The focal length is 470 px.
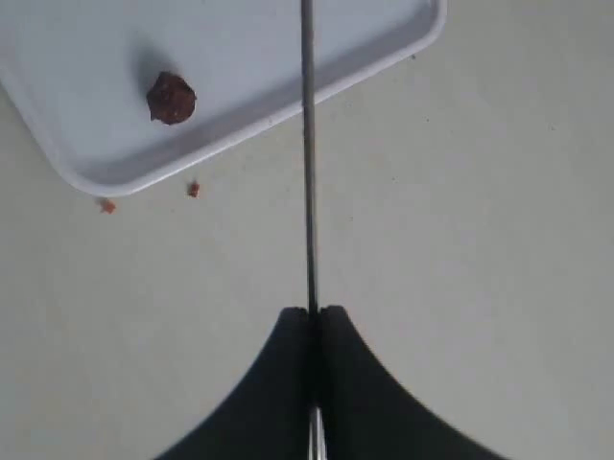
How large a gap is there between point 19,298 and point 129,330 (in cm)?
5.9

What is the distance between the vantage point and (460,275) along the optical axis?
0.34 m

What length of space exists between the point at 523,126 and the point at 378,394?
321mm

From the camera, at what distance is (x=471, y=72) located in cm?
33.1

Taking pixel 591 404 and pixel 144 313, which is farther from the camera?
pixel 591 404

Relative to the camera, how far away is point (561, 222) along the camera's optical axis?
0.36m

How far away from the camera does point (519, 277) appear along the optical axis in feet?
1.16

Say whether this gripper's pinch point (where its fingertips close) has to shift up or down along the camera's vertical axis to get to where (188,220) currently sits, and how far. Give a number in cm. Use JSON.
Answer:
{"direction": "up", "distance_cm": 2.8}

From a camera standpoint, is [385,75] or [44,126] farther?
[385,75]

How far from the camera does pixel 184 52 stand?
10.64 inches

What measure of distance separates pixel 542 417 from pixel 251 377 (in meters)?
0.37

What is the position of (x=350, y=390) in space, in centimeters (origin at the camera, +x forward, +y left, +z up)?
(7.9, -0.7, -3.0)

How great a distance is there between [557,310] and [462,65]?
201 mm

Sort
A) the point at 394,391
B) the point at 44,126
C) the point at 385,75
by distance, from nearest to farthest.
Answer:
the point at 394,391
the point at 44,126
the point at 385,75

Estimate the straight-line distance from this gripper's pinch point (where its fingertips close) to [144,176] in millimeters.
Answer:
176

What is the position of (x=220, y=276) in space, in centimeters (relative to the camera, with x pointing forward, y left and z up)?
(28.7, 5.2, -4.0)

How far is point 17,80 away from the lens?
0.25 metres

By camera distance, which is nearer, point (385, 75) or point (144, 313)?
point (144, 313)

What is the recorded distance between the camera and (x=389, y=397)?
0.08 meters

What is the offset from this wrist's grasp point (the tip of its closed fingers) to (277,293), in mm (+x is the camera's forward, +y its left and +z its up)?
(178, 19, -19)

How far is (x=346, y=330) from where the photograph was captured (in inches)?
4.00

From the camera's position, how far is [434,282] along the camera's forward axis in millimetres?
333

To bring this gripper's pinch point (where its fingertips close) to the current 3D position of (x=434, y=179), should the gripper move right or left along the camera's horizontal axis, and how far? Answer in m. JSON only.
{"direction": "right", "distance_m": 0.087}

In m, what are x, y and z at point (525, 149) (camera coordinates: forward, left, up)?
(0.349, -0.161, 0.046)

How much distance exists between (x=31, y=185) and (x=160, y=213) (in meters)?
0.07

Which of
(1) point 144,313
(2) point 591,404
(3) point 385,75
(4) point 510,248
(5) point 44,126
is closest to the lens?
(5) point 44,126

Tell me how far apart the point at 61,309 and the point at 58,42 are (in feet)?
0.47
